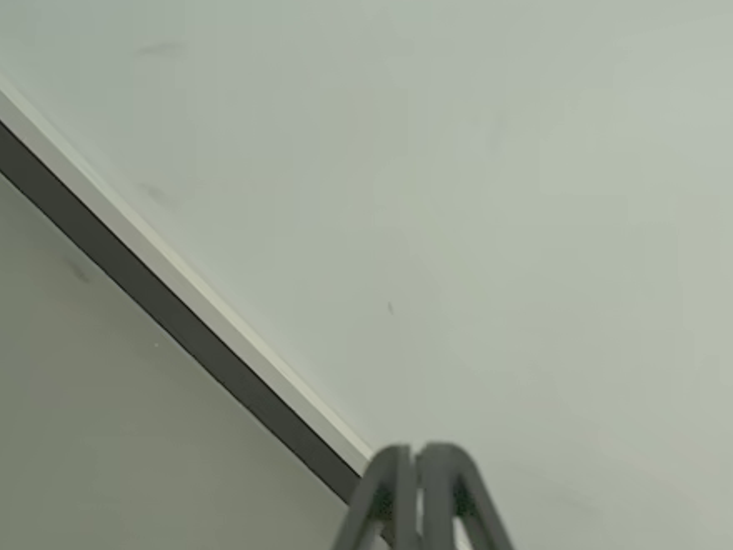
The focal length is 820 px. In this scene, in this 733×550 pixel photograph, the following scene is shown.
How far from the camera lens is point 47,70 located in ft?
2.263

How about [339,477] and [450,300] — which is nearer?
[450,300]

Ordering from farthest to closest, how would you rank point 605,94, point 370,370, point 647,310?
point 370,370
point 647,310
point 605,94

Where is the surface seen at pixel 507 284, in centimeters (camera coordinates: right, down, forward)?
(12.1, 0.9, 70.0)

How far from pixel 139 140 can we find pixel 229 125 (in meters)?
0.081

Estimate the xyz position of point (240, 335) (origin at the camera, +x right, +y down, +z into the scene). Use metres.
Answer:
(-0.117, 0.058, 0.770)

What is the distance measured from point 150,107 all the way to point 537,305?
357mm

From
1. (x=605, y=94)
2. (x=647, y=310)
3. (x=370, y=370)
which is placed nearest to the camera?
(x=605, y=94)

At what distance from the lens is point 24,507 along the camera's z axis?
22.91 inches

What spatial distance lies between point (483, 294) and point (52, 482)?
1.253ft

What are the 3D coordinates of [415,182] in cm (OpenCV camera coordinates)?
(4.0, -7.2, 67.3)

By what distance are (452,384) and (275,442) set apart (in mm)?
198

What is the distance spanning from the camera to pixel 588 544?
2.699ft

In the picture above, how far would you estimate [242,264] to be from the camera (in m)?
0.742

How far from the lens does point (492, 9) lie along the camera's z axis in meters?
0.602

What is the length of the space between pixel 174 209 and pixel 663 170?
405mm

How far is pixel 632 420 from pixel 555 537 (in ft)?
0.571

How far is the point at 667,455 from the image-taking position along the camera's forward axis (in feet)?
2.458

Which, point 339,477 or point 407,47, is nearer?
point 407,47

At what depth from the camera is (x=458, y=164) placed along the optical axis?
65.9cm

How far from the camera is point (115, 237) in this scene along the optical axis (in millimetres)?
745

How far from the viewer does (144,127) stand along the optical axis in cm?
69.7
